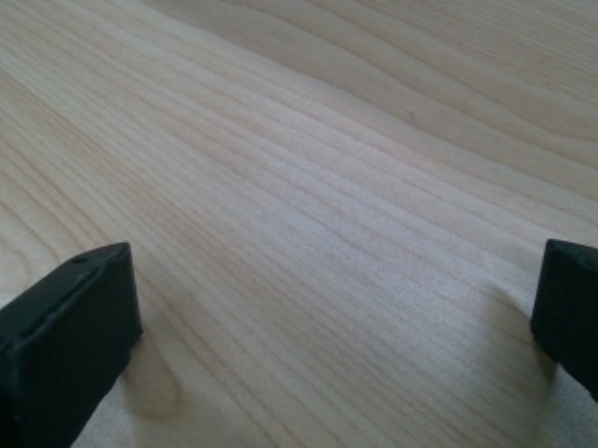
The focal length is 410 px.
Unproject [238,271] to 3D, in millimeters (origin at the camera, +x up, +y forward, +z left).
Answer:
(-13, 108, 16)

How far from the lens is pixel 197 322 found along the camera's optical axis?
10.2 cm

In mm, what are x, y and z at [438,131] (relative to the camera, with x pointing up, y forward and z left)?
(29, 127, -44)

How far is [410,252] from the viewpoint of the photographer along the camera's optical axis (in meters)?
0.110

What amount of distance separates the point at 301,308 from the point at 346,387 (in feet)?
0.070

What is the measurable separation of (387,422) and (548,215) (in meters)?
0.073

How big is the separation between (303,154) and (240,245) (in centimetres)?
3.4

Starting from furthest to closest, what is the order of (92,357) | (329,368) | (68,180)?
(68,180), (329,368), (92,357)

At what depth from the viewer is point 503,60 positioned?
0.460ft

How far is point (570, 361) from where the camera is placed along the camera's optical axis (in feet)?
0.252

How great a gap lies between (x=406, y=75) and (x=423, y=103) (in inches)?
0.50

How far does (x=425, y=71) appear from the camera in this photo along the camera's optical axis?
0.452ft

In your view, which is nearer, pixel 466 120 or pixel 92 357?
pixel 92 357

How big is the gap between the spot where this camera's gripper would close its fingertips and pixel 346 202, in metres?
0.014

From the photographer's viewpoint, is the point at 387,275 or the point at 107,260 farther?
the point at 387,275

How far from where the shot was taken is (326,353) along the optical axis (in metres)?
0.099

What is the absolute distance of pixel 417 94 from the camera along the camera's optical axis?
13.4cm

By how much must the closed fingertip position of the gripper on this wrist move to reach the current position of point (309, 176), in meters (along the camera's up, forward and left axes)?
(0.020, 0.008, 0.006)

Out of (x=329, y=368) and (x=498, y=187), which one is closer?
(x=329, y=368)

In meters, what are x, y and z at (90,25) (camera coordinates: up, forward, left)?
(0.072, 0.146, 0.075)

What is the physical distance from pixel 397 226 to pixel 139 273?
71mm

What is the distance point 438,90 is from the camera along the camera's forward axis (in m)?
0.134

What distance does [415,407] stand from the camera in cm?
9.4

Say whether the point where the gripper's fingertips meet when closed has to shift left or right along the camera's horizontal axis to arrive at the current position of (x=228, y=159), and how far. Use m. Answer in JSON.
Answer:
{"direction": "left", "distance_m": 0.030}

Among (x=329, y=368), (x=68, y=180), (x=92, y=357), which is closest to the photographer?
(x=92, y=357)

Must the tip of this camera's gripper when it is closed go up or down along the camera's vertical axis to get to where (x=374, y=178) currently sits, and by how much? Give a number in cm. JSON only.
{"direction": "up", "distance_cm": 2.0}

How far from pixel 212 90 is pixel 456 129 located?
0.261 ft
